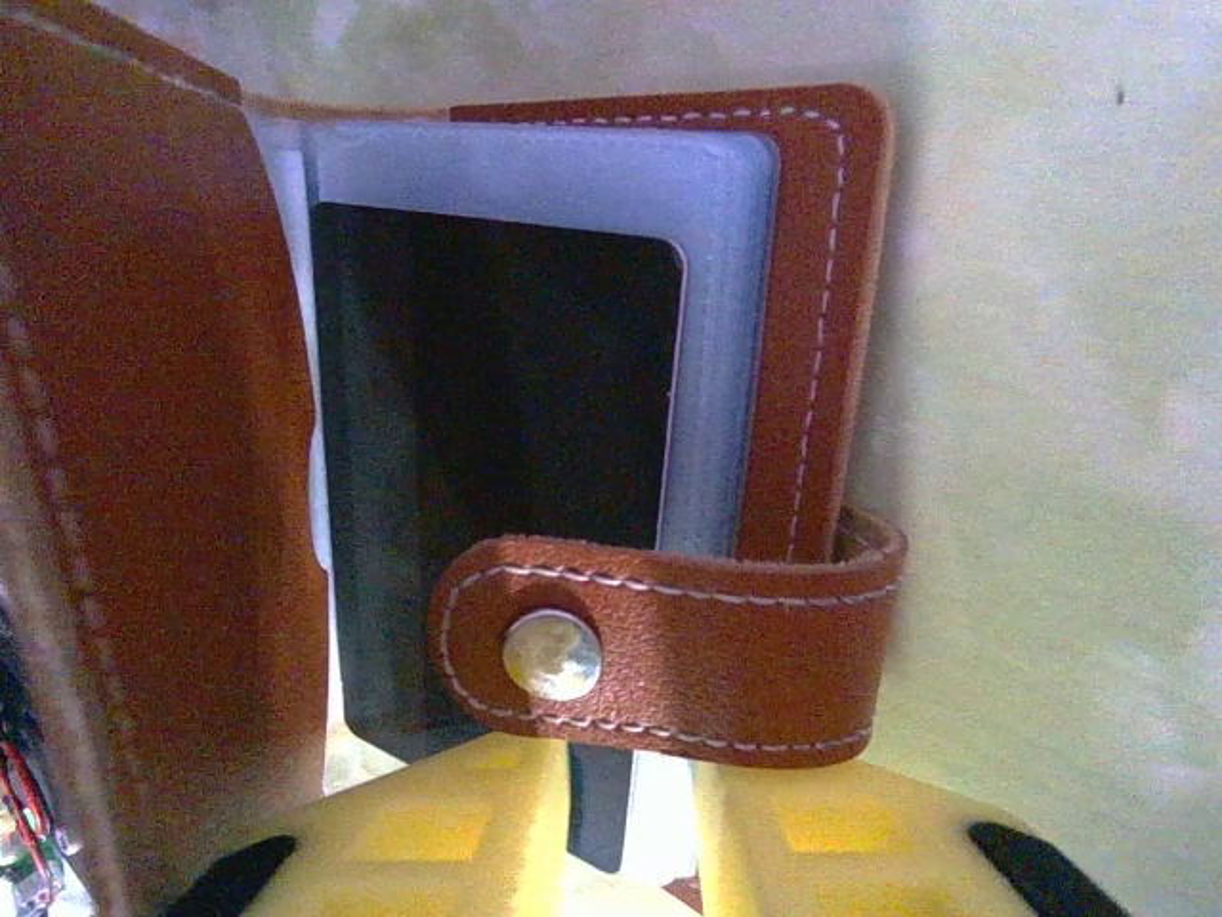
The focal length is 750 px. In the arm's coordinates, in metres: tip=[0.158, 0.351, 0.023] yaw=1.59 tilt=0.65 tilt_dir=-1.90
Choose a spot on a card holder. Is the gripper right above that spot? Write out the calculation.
Card holder: at (151, 480)
Where the gripper would land: (630, 751)
Offset right in the picture ≈ -0.018 m
Offset up in the picture ≈ 0.041 m
Picture right, in the arm's axes = (cos(yaw), sin(yaw)) = (cos(1.59), sin(1.59)) = (-0.019, 1.000)
Picture up, in the arm's axes = (-sin(yaw), cos(yaw)) = (-1.000, -0.019)
Move = offset right * picture right + offset up * picture up = -0.018 * (-0.019, 1.000) + 0.041 * (-1.000, -0.019) = (-0.041, -0.019) m
New position = tip + move = (0.158, 0.351) + (-0.041, -0.019) = (0.117, 0.332) m
Length of the move = sqrt((-0.041)^2 + (-0.019)^2) = 0.045 m
Lined up (within 0.02 m)? 0.045 >= 0.02, so no
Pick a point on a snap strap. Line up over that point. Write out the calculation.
Snap strap: at (669, 640)
Where the gripper would land: (630, 751)
Offset right in the picture ≈ 0.015 m
Offset up in the picture ≈ 0.026 m
Picture right, in the arm's axes = (cos(yaw), sin(yaw)) = (cos(1.59), sin(1.59)) = (-0.019, 1.000)
Picture up, in the arm's axes = (-sin(yaw), cos(yaw)) = (-1.000, -0.019)
Move = offset right * picture right + offset up * picture up = 0.015 * (-0.019, 1.000) + 0.026 * (-1.000, -0.019) = (-0.026, 0.015) m
New position = tip + move = (0.158, 0.351) + (-0.026, 0.015) = (0.132, 0.366) m
Length of the move = sqrt((-0.026)^2 + 0.015^2) = 0.030 m
Lined up to begin with (within 0.02 m)? 0.030 >= 0.02, so no
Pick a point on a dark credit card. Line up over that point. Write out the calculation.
Dark credit card: at (497, 423)
Where the gripper would land: (630, 751)
Offset right in the picture ≈ -0.013 m
Offset up in the picture ≈ 0.041 m
Picture right, in the arm's axes = (cos(yaw), sin(yaw)) = (cos(1.59), sin(1.59)) = (-0.019, 1.000)
Picture up, in the arm's axes = (-sin(yaw), cos(yaw)) = (-1.000, -0.019)
Move = offset right * picture right + offset up * picture up = -0.013 * (-0.019, 1.000) + 0.041 * (-1.000, -0.019) = (-0.041, -0.014) m
New position = tip + move = (0.158, 0.351) + (-0.041, -0.014) = (0.117, 0.337) m
Length of the move = sqrt((-0.041)^2 + (-0.014)^2) = 0.043 m
Lined up to begin with (within 0.02 m)? 0.043 >= 0.02, so no
